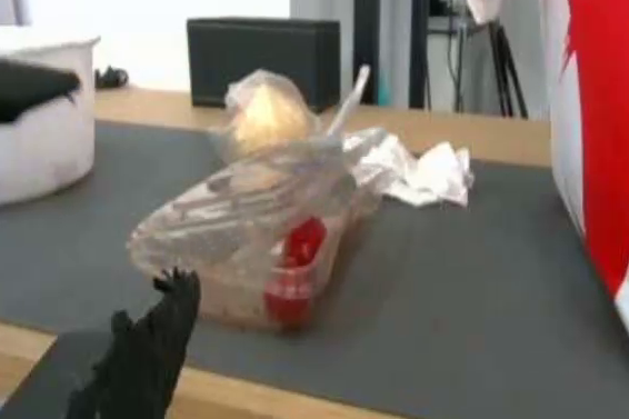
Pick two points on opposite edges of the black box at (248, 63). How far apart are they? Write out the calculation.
Physical size ≈ 22.1 cm
Opposite edges: (190, 62), (339, 65)
Size in pixels = √((339 - 190)² + (65 - 62)²) = 149 px
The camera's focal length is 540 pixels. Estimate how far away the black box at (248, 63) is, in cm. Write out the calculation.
Depth = focal length · physical size / size in pixels = 540 · 22.1 / 149 = 80.1 cm
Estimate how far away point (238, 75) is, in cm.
79.3
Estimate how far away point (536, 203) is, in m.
0.469
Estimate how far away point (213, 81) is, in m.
0.807
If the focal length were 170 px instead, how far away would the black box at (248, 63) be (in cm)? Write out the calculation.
Depth = focal length · physical size / size in pixels = 170 · 22.1 / 149 = 25.2 cm
